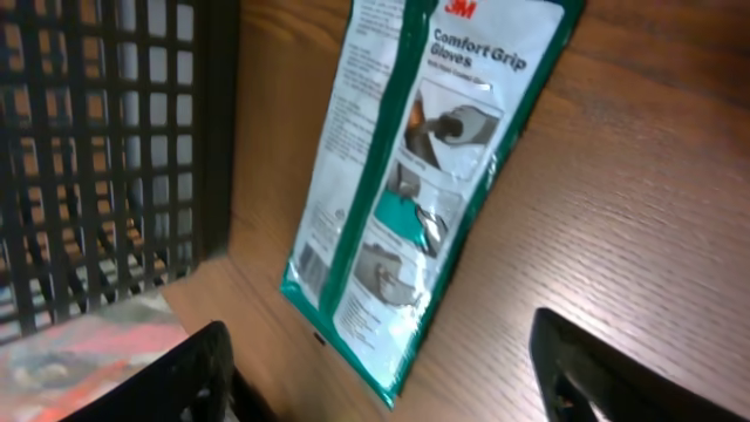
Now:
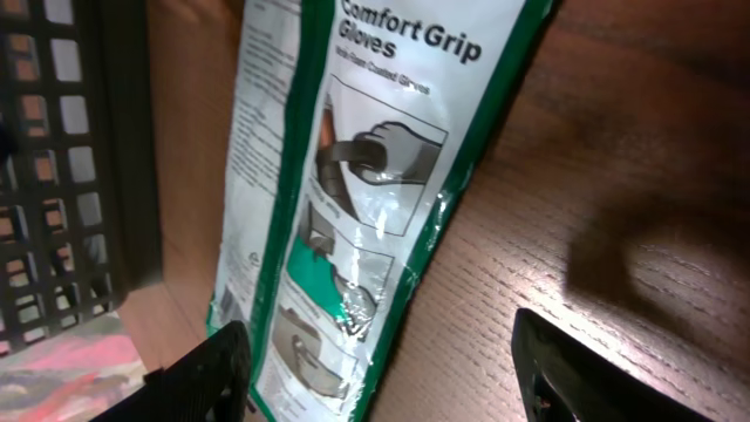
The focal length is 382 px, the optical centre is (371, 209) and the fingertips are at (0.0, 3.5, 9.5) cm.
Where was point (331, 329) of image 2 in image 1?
[411, 252]
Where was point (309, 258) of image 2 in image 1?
[397, 202]
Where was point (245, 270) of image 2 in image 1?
[330, 224]
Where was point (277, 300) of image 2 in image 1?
[361, 242]
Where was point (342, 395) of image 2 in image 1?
[415, 302]
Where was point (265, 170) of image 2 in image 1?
[357, 146]
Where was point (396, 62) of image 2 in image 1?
[472, 69]
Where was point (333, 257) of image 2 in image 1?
[418, 198]
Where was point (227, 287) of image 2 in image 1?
[308, 243]
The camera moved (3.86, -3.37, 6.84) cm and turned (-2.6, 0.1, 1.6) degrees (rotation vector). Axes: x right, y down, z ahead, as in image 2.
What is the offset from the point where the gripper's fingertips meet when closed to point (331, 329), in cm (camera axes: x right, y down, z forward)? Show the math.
In image 1: (411, 252)
Lens distortion: small
With the camera's turn undone = (411, 252) rotated by (2.6, -0.1, -1.6) degrees = (411, 233)
Shift in y = 233 − 329 = -96 px
Pixels from centre = 233 − 209 = 24 px
Depth = (focal length × move down − pixels from centre × move ahead) ÷ shift = (382 × (-3.37) − 24 × 6.84) ÷ (-96) = (-1287.34 − 164.16) ÷ (-96) = -1451.5 ÷ (-96) = 15.1 cm
Right of the camera = (x − centre x) × depth ÷ focal length = (331 − 371) × 15.1 ÷ 382 = -1.6 cm
Down from the camera = (y − centre y) × depth ÷ focal length = (329 − 209) × 15.1 ÷ 382 = 4.7 cm
From the fingertips = (right, down, depth) − fingertips = (-1.6, 4.7, 15.1) − (0.0, 3.5, 9.5) = (-1.6, 1.2, 5.6) cm
Is that point where the fingertips would close? no
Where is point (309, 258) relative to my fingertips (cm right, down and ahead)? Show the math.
In image 1: (397, 202)
Lens distortion: small
With the camera's turn undone = (397, 202) rotated by (2.6, -0.1, -1.6) degrees = (396, 184)
Shift in x = 396 − 309 = 87 px
Pixels from centre = 396 − 371 = 25 px
Depth = (focal length × move right − pixels from centre × move ahead) ÷ shift = (382 × 3.86 − 25 × 6.84) ÷ 87 = (1474.52 − 171) ÷ 87 = 1303.52 ÷ 87 = 15.0 cm
Right of the camera = (x − centre x) × depth ÷ focal length = (309 − 371) × 15.0 ÷ 382 = -2.4 cm
Down from the camera = (y − centre y) × depth ÷ focal length = (258 − 209) × 15.0 ÷ 382 = 1.9 cm
From the fingertips = (right, down, depth) − fingertips = (-2.4, 1.9, 15.0) − (0.0, 3.5, 9.5) = (-2.4, -1.6, 5.5) cm
Is that point where the fingertips would close? no
